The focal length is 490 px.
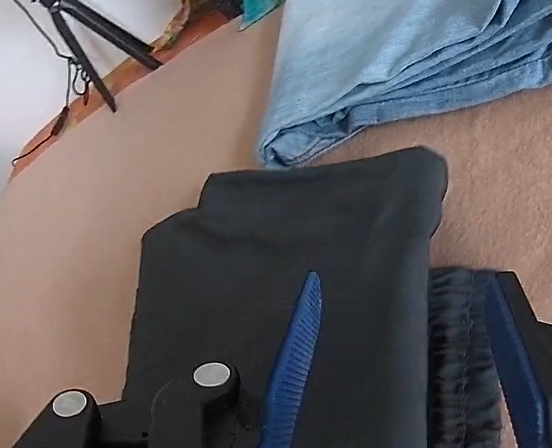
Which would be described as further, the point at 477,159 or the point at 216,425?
the point at 477,159

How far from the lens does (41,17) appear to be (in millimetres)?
587

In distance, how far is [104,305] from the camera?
1.376 ft

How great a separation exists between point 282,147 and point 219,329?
0.12 m

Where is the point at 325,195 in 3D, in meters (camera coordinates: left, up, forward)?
(-0.027, 0.016, 0.266)

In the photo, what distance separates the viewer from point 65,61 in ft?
2.17

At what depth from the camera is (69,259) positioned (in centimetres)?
51.7

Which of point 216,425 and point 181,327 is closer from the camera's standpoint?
point 216,425

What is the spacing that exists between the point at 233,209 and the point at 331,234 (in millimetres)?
78

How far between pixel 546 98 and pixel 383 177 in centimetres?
10.2

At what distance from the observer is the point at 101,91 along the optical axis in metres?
0.59

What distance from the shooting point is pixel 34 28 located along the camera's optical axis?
0.61m

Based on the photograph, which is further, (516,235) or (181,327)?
(181,327)

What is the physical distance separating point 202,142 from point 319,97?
162mm

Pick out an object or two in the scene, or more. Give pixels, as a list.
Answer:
- dark pants (300,293)

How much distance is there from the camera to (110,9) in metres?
0.61

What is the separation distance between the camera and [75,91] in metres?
0.70

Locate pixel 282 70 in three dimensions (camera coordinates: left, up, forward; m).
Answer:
(-0.002, 0.106, 0.328)
